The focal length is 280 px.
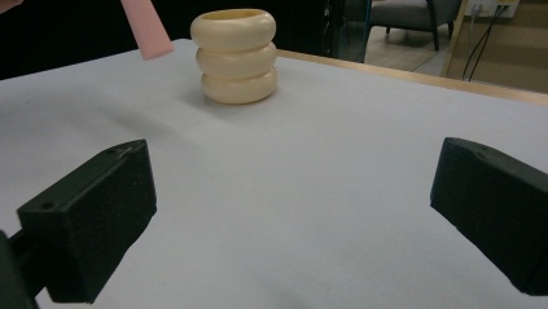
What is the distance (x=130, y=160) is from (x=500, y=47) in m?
1.58

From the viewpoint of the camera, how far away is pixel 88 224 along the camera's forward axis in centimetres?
6.2

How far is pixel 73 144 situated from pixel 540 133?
0.47 m

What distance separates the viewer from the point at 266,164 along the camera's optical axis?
0.825ft

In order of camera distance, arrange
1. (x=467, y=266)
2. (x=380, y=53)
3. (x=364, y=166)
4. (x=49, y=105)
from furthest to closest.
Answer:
1. (x=380, y=53)
2. (x=49, y=105)
3. (x=364, y=166)
4. (x=467, y=266)

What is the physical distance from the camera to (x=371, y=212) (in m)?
0.20

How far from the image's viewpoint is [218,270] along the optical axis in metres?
0.17

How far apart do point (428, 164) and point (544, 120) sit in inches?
6.18

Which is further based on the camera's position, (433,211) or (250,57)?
(250,57)

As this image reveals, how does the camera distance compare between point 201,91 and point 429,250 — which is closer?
point 429,250

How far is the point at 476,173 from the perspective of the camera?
0.243 feet

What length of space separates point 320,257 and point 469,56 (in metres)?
1.50

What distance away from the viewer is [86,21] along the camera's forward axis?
2.430 feet

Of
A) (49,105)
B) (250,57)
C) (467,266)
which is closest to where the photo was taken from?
(467,266)

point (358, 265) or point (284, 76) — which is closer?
point (358, 265)

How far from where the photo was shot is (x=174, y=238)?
188 millimetres

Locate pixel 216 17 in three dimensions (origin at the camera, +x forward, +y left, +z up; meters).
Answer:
(0.365, 0.074, 0.179)

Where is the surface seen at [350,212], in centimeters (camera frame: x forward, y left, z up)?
(19.9, -5.4, -4.1)

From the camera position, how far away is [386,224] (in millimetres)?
188

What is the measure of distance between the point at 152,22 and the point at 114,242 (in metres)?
0.25

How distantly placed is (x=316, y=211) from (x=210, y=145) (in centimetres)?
13.4

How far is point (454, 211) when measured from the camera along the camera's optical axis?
0.269ft

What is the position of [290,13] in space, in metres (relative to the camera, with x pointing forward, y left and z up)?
(1.409, -0.085, 0.710)
